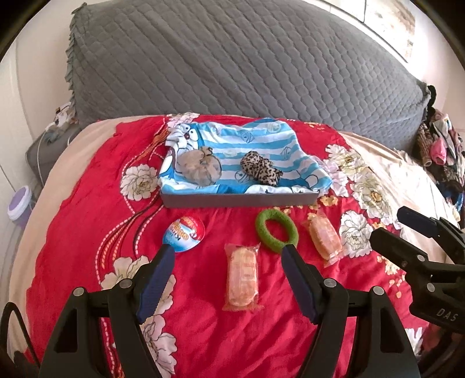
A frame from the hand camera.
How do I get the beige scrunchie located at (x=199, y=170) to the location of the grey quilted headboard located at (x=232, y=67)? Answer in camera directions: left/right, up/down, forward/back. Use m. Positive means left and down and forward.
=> [-0.071, -0.412, 0.165]
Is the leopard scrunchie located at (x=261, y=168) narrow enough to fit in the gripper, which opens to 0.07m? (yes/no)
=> Yes.
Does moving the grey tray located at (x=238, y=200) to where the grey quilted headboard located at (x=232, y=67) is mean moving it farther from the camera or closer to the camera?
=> farther
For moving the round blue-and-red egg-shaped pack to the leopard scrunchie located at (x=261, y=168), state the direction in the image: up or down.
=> up
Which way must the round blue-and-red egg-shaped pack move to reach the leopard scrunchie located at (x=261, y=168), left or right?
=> right
